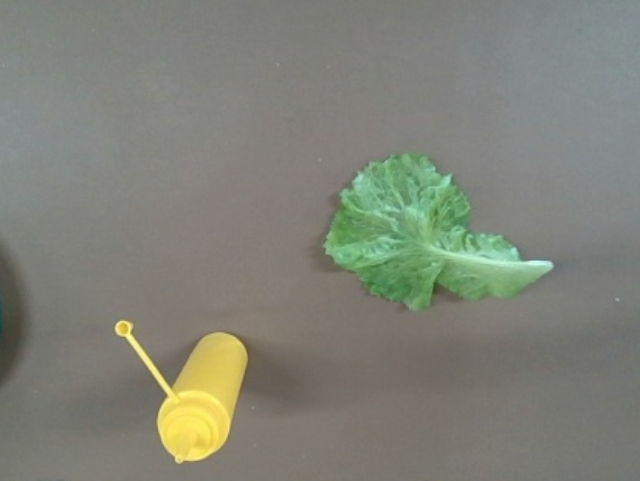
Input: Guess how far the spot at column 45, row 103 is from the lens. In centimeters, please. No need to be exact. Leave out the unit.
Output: 49
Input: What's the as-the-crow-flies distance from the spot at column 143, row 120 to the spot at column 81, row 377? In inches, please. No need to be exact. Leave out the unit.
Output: 9
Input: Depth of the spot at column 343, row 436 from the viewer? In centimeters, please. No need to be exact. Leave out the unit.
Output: 53
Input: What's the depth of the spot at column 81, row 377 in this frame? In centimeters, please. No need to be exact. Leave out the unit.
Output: 52
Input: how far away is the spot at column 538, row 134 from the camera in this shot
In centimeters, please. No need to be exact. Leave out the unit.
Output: 50
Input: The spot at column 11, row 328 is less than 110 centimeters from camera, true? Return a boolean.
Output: true
